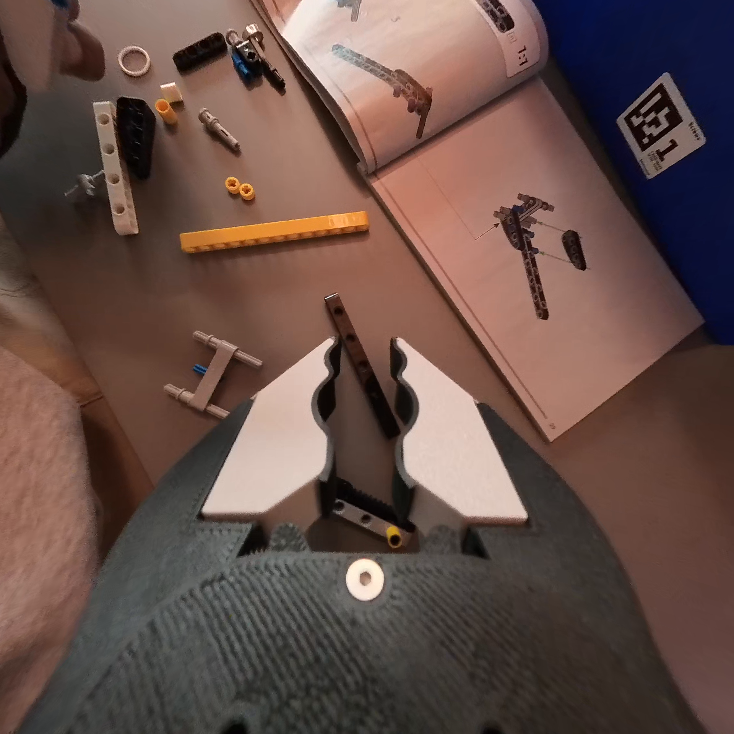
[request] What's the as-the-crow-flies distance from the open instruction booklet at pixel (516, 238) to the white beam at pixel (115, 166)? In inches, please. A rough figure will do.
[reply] Close to 9 in.
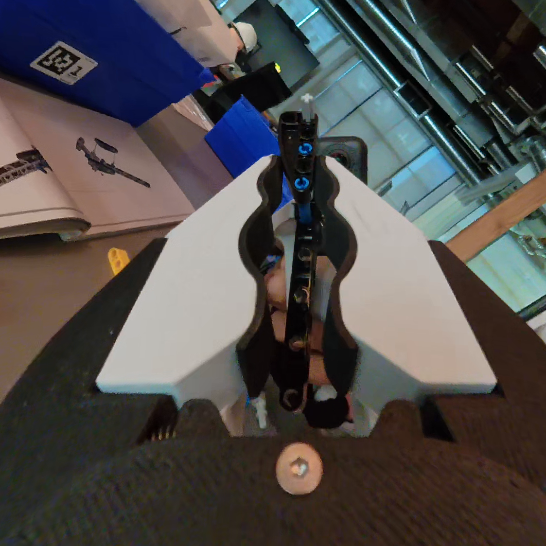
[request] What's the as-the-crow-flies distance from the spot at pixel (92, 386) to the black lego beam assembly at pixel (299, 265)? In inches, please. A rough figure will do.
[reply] Close to 4 in.
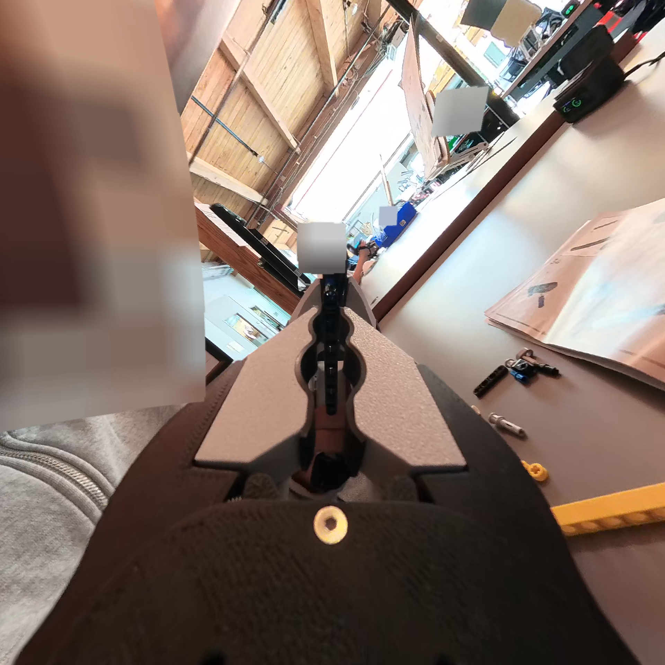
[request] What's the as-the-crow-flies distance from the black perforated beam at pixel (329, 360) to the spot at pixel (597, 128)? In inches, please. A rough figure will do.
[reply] Close to 21 in.
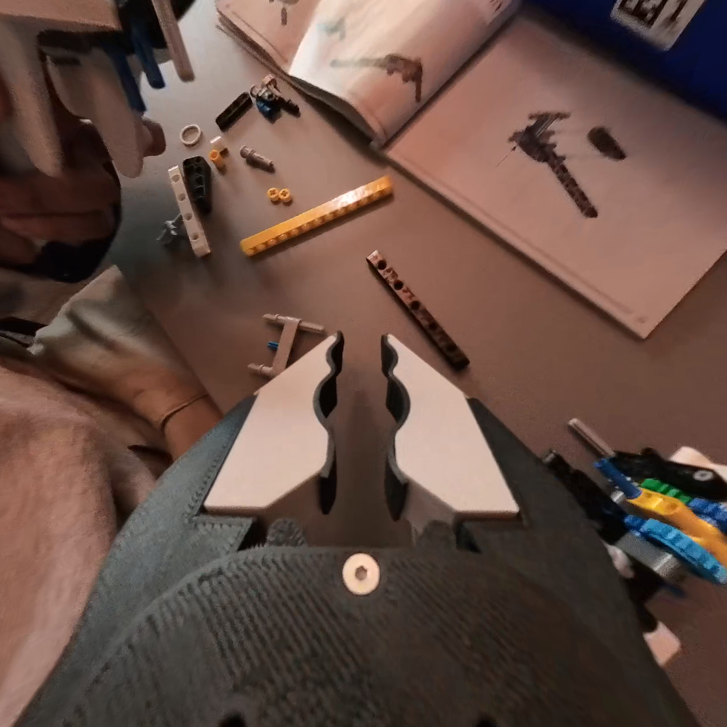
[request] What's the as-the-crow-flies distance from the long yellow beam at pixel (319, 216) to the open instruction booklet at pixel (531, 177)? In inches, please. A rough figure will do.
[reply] Close to 5 in.
